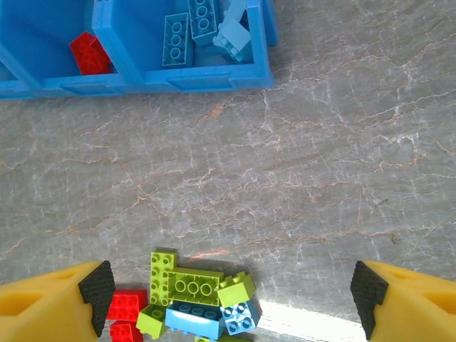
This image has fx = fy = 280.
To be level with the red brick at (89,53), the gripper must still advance 337mm.
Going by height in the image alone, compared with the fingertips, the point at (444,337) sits lower.
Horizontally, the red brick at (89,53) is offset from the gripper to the left.
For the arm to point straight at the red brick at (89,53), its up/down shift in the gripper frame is 49mm up.
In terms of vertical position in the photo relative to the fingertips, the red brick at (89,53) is further up.
